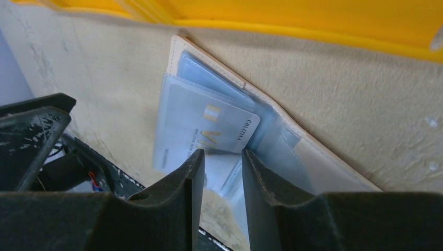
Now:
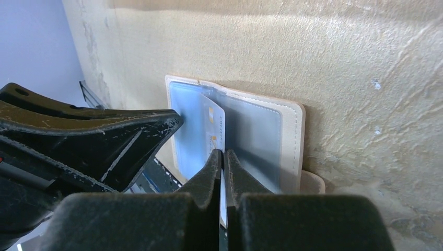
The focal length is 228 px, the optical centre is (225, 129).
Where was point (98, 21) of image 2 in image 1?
[53, 44]
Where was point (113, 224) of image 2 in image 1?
on the gripper
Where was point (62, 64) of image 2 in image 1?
[7, 92]
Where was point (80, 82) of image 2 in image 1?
hidden
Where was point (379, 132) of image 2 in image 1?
[437, 169]
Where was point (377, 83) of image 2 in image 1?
[436, 121]
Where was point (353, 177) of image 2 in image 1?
hidden
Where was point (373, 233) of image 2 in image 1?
on the gripper
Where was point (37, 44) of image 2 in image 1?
out of view
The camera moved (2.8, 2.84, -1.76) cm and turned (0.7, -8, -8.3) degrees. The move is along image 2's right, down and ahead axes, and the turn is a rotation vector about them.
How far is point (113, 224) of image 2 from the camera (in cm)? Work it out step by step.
Match in image 1: it moves with the camera, so can't triangulate
Estimated depth ~ 3.1 cm
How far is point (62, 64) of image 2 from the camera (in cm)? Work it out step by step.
Match in image 1: (7, 92)
Lens distortion: small
Without the rotation = (7, 92) rotated by (-0.7, 8, 8.3) degrees = (68, 73)
Disparity in y = 73 - 64 = 9 px, too small to triangulate
Estimated depth ~ 61.5 cm
